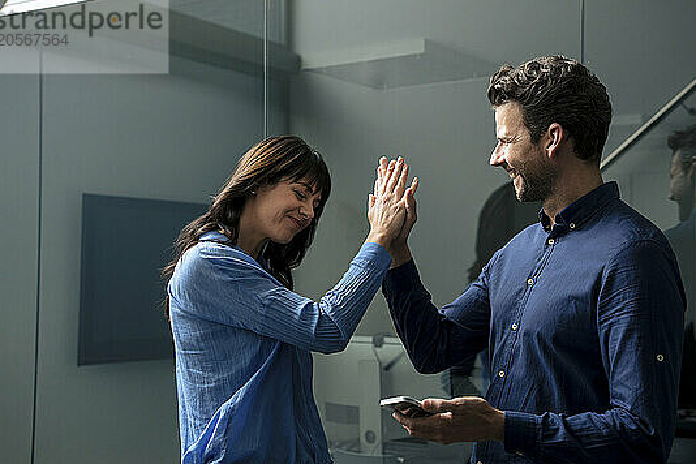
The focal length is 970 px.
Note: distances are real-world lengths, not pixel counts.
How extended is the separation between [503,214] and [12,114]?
7.17 feet

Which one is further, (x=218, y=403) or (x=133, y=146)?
(x=133, y=146)

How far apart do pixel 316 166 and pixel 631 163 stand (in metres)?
0.90

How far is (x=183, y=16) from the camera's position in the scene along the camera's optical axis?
3.69 metres

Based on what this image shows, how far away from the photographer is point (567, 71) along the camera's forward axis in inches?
75.0

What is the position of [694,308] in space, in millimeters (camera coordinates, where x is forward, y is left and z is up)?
(2485, -893, -197)

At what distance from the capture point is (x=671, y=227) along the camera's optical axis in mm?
2518

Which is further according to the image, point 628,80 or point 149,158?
point 149,158

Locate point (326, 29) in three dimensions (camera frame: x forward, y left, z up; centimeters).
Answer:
(332, 7, 69)

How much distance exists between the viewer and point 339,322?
2.05 meters

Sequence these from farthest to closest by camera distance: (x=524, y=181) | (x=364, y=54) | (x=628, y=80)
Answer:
(x=364, y=54)
(x=628, y=80)
(x=524, y=181)

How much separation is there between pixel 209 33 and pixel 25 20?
0.89m

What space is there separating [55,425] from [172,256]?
2.70 ft

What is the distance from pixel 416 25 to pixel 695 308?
1249 mm

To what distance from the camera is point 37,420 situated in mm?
3830

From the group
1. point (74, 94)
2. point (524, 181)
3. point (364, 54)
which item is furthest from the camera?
point (74, 94)

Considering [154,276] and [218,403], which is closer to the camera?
[218,403]

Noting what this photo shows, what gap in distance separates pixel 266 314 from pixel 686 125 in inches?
49.4

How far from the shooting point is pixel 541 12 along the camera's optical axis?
2.78 meters

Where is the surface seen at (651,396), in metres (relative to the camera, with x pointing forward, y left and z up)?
(1.69, -0.53, -0.29)

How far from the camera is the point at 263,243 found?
2.29 m

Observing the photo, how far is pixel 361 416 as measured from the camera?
3146mm

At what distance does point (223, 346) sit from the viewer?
2.11 meters
